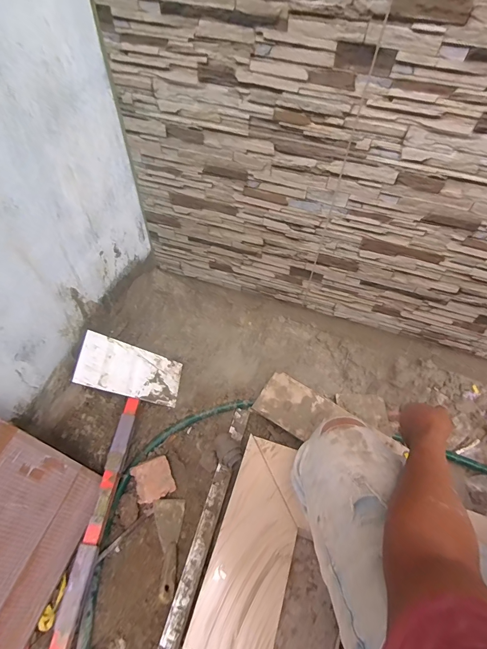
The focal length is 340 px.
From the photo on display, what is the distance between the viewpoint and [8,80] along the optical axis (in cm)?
40.6

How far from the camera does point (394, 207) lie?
1.883 ft

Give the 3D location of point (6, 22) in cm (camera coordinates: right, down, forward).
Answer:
(-27.0, -34.3, 38.6)

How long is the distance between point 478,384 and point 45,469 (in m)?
0.971

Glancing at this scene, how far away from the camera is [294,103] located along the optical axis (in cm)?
50.2

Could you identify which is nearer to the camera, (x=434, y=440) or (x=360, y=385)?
(x=434, y=440)

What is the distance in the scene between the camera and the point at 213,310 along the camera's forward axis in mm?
945

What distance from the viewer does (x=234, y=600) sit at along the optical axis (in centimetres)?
50.3

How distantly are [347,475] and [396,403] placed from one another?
1.483 ft

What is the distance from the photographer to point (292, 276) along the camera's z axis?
2.529ft

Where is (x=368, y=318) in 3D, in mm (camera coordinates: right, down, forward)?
(295, -14, 801)

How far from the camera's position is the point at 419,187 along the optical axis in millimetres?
537

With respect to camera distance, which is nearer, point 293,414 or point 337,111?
point 337,111

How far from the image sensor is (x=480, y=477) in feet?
2.491

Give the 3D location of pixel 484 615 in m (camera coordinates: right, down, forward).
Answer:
(0.154, 0.186, 0.216)

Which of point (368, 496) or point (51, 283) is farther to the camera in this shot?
point (51, 283)

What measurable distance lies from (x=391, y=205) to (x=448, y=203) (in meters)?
0.084

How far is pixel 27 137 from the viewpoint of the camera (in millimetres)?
448

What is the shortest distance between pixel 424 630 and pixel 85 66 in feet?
2.412

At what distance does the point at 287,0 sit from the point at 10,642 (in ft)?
3.290

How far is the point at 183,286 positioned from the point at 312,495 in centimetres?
62.4

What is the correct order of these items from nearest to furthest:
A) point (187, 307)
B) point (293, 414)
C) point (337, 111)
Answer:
point (337, 111) < point (293, 414) < point (187, 307)

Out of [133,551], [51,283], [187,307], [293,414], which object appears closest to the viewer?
[51,283]
